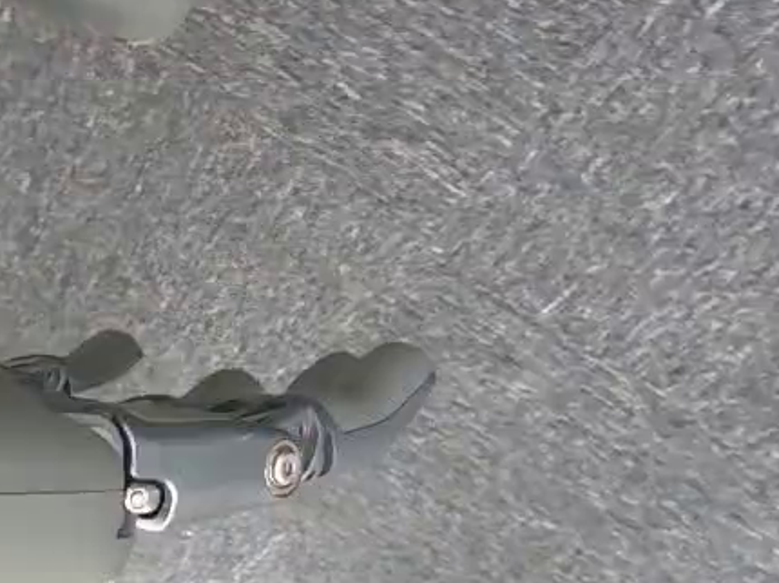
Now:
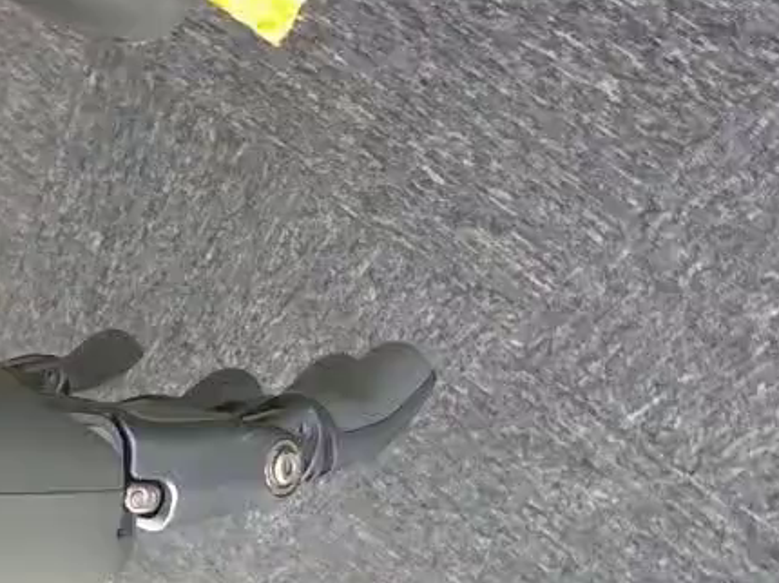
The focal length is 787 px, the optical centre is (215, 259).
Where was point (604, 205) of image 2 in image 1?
[510, 110]
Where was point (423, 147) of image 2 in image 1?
[337, 64]
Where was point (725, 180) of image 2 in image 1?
[618, 77]
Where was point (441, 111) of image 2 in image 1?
[352, 27]
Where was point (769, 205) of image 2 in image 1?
[658, 99]
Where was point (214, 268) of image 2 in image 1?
[144, 200]
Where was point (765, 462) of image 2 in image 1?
[665, 341]
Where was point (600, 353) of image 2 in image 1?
[514, 253]
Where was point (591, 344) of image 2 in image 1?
[506, 245]
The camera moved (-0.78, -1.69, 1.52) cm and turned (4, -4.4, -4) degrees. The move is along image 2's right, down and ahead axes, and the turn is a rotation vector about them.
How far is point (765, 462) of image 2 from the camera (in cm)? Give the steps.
In image 1: (665, 341)
Lens distortion: too large to triangulate
Depth ~ 64.6 cm
